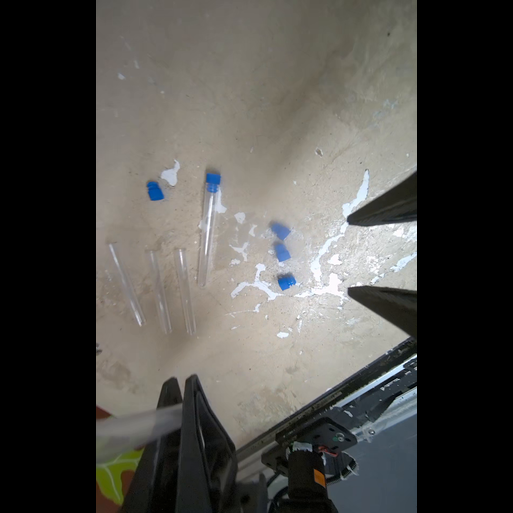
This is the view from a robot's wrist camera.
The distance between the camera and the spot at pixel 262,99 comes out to 19cm.
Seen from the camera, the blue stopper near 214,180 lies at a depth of 21cm.
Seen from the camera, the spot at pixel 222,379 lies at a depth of 34cm.
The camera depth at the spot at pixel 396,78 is 17cm.
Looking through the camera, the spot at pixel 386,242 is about 22cm away.
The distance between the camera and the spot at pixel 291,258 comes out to 24cm.
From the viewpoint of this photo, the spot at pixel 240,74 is 19cm away.
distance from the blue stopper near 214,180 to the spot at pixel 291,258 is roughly 13cm
